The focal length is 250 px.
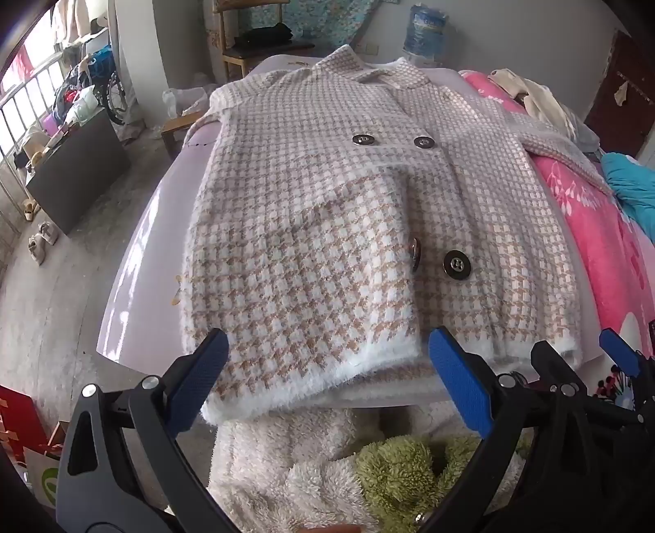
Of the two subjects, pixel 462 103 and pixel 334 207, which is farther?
pixel 462 103

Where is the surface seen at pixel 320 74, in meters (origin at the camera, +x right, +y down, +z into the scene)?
(-0.017, -0.376, 0.402)

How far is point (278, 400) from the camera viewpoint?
0.147 metres

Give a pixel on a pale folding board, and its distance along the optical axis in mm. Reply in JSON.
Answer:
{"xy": [147, 262], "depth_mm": 209}

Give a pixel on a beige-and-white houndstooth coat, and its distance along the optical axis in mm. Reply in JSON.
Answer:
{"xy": [348, 229], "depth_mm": 200}

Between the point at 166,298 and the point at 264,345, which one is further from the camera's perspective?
the point at 166,298

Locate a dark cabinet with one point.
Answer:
(77, 172)

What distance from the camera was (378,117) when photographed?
1.004ft

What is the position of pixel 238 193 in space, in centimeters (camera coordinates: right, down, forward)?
(-8.9, -6.7, 22.9)

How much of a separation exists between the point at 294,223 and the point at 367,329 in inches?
4.04

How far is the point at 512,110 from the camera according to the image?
1.356ft

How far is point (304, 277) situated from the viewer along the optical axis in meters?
0.187

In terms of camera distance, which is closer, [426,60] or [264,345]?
[264,345]

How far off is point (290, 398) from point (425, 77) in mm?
609

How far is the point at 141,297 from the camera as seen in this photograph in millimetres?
192

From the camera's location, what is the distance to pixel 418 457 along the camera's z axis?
0.416ft

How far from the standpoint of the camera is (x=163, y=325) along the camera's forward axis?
18.2 centimetres

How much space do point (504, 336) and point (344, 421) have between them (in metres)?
0.146

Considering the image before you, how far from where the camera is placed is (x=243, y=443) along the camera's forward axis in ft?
0.499

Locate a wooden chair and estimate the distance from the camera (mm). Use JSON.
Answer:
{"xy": [266, 51], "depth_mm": 828}

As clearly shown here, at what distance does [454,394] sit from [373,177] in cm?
18.5
